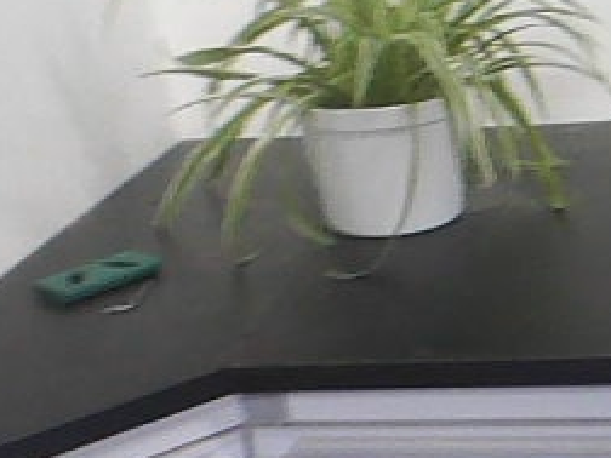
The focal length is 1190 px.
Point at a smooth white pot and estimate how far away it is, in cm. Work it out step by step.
Position in the image: (381, 163)
Endpoints: (314, 176), (459, 164)
Apparent size = √((459 − 314)² + (176 − 164)²) = 145 px
Actual size ≈ 14.0 cm
Distance = focal length × actual size ÷ apparent size = 1190 × 14.0 ÷ 145 = 114.9 cm
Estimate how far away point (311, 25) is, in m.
1.108
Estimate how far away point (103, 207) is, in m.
1.340
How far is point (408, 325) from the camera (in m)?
0.957
